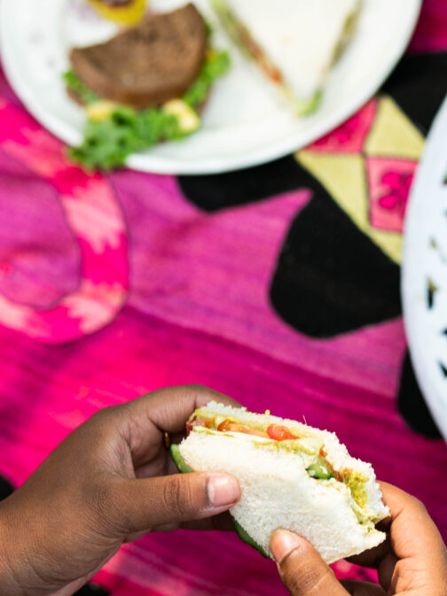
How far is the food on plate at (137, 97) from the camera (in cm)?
94.3
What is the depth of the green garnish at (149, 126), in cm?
93.5
